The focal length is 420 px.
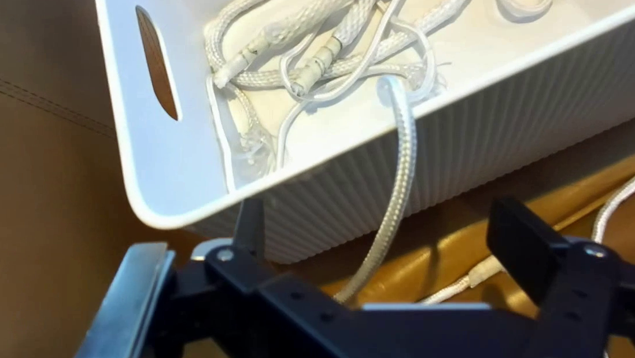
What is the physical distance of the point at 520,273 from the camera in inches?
5.63

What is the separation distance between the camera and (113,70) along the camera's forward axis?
20.8 centimetres

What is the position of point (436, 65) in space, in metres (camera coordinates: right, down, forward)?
(0.096, -0.092, 0.344)

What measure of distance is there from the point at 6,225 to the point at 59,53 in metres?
0.172

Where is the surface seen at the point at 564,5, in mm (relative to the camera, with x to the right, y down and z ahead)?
(192, -135, 335)

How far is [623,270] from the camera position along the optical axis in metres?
0.116

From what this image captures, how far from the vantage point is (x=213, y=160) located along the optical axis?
0.291 metres

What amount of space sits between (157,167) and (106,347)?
13.5 centimetres

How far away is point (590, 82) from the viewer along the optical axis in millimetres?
202

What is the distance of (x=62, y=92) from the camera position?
26.9 cm

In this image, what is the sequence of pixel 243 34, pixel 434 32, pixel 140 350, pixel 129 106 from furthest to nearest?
pixel 243 34 → pixel 434 32 → pixel 129 106 → pixel 140 350

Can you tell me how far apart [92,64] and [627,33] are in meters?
0.334

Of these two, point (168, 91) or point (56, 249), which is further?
point (168, 91)

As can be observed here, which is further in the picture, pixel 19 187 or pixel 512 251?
pixel 19 187

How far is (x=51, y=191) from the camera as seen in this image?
0.204 metres

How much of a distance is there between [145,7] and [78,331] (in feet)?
0.717

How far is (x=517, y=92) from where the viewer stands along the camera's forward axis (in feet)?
0.592

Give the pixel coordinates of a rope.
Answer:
(399,187)
